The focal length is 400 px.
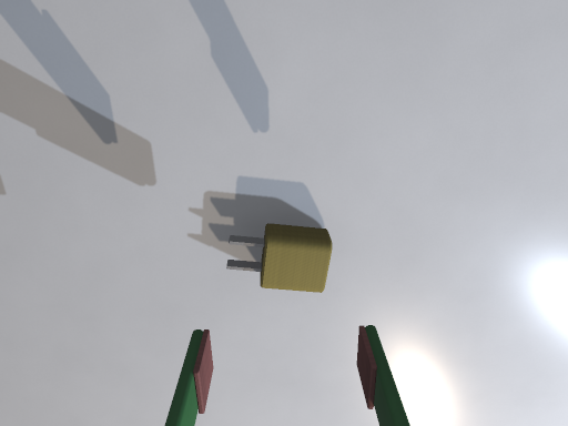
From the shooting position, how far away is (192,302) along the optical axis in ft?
0.665

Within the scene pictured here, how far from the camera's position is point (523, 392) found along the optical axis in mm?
238

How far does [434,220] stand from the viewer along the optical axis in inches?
7.53

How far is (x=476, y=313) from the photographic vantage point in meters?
0.214

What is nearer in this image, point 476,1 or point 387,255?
point 476,1

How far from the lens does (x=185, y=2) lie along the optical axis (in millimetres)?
151

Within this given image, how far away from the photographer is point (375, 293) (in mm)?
206

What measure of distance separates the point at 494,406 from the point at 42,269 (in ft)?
0.866

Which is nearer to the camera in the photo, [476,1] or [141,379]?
[476,1]

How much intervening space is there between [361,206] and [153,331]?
0.124m

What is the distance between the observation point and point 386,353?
8.73 inches

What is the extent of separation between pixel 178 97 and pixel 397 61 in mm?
91

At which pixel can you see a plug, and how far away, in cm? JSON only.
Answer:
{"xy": [288, 257], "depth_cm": 17.4}

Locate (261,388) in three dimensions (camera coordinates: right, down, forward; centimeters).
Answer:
(-1.3, 10.0, 22.7)

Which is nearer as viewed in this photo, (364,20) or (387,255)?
(364,20)

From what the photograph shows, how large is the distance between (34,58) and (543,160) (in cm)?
22.0

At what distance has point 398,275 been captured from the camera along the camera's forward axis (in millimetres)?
202

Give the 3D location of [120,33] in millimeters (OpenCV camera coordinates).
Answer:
(-63, -69, 154)
